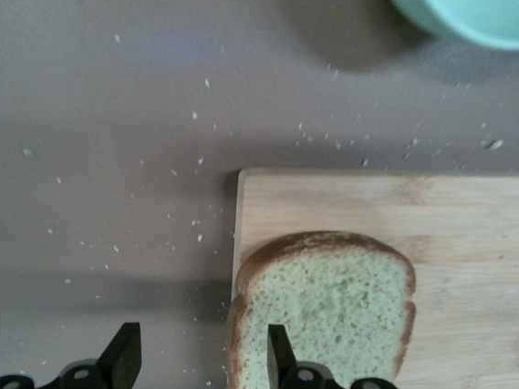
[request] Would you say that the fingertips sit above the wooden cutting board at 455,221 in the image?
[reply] no
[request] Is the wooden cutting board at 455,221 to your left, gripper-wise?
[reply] no
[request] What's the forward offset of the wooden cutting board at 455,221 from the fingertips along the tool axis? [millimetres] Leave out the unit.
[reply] 47
